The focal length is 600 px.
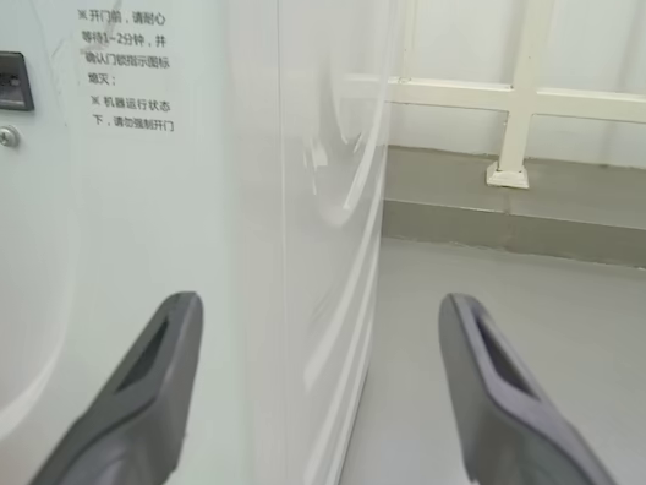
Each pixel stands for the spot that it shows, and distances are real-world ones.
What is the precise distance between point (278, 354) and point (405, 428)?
441 millimetres

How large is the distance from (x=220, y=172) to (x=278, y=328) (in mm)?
102

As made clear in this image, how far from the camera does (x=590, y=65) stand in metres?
1.00

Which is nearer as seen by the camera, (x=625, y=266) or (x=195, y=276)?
(x=195, y=276)

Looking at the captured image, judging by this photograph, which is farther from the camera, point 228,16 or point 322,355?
point 322,355

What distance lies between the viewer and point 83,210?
21.0 centimetres

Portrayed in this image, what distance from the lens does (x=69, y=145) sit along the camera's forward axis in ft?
0.65

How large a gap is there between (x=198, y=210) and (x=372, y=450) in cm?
51.3

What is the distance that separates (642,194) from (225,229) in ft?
3.38

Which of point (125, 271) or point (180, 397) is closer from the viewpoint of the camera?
point (180, 397)

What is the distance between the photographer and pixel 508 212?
978 millimetres

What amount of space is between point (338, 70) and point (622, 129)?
93.9cm

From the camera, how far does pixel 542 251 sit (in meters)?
1.00

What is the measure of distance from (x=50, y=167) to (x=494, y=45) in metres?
0.90

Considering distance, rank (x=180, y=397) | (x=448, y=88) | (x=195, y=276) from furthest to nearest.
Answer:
(x=448, y=88), (x=195, y=276), (x=180, y=397)

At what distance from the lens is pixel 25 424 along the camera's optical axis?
0.925ft

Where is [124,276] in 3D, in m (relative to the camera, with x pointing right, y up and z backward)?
(-0.075, -0.013, -0.222)

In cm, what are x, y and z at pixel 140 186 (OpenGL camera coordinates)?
(-6.3, 1.9, -20.0)

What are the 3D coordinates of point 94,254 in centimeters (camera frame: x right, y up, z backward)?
(-8.5, -0.4, -21.9)

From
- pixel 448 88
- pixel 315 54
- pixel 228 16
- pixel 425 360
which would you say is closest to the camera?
pixel 228 16

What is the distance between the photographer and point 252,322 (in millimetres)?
232

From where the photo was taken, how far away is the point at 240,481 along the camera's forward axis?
0.873 feet

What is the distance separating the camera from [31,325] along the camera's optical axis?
27.2 centimetres
